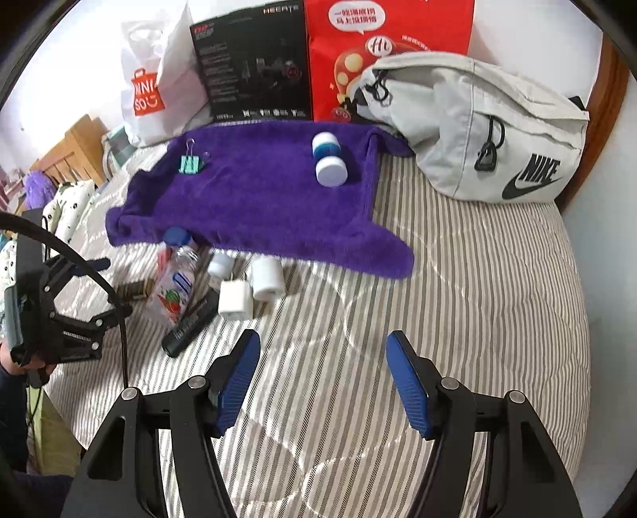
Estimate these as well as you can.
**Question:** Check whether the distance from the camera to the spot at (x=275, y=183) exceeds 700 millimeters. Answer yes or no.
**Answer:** no

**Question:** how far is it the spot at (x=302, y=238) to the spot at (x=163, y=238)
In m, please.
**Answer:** Just about 0.16 meters.

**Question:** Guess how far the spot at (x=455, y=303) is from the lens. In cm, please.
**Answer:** Close to 21 centimeters.

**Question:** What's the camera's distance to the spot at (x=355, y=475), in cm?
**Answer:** Looks like 14 centimeters.

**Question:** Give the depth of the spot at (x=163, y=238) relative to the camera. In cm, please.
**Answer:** 23 centimeters from the camera.

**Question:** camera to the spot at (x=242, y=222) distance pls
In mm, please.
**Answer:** About 263 millimeters from the camera.

